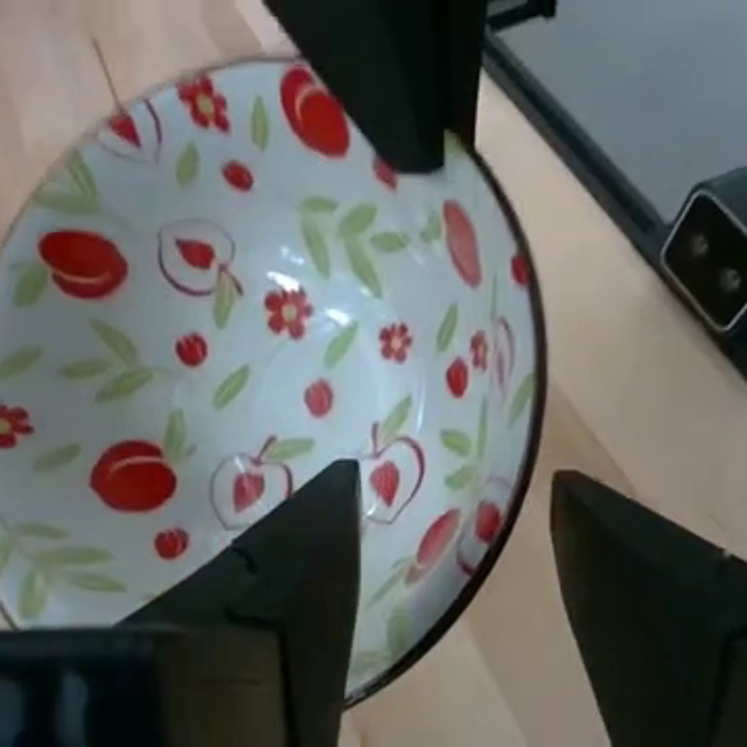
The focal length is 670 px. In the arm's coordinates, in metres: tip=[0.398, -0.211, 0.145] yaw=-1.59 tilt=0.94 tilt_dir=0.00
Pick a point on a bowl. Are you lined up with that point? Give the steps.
Bowl: pixel (250, 355)
Going straight down, the gripper lands at: (462, 498)
Offset right in the image ~ -0.044 m
Offset up in the image ~ 0.044 m
Image right, in the arm's axes = (cos(yaw), sin(yaw)) = (cos(-1.59), sin(-1.59)) = (-0.019, -1.000)
Image up, in the arm's axes = (-sin(yaw), cos(yaw)) = (1.000, -0.019)
Move = offset right * image right + offset up * image up = -0.044 * (-0.019, -1.000) + 0.044 * (1.000, -0.019) = (0.045, 0.043) m
New position = tip + move = (0.398, -0.211) + (0.045, 0.043) = (0.443, -0.168) m
Distance to move = sqrt(0.045**2 + 0.043**2) = 0.062 m
Lined up (within 0.02 m)? 0.062 >= 0.02, so no
